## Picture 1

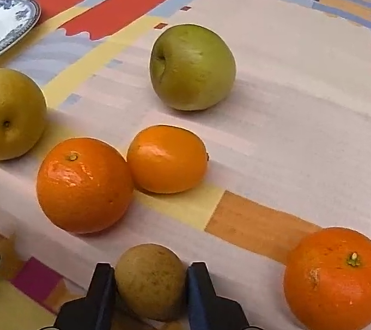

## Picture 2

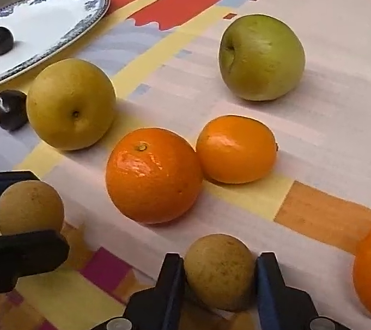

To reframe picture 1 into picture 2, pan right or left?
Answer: Left.
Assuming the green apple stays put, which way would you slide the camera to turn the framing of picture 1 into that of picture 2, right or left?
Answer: Left.
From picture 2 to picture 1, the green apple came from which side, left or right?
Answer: Right.
